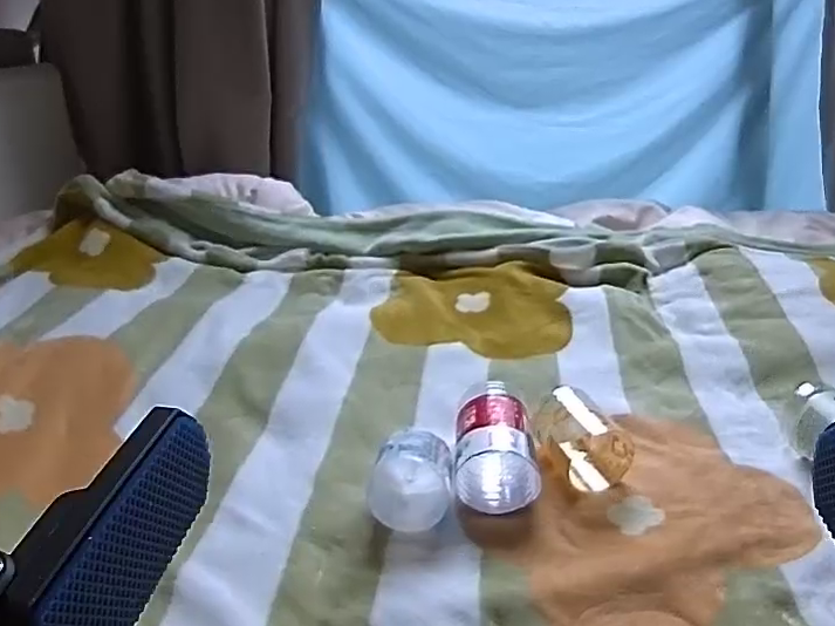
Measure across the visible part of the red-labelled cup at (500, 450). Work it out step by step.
Real size ≈ 6.0 cm
Edges: (453, 450), (534, 450)
Apparent size = 534 − 453 = 81 px
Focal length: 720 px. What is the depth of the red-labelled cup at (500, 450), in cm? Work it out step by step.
Distance = focal length × real size / apparent size = 720 × 6.0 / 81 = 53.3 cm
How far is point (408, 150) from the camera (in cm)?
143.2
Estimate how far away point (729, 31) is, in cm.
138.9
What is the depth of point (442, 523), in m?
0.502
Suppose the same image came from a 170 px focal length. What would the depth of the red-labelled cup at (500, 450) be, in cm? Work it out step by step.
Distance = focal length × real size / apparent size = 170 × 6.0 / 81 = 12.6 cm
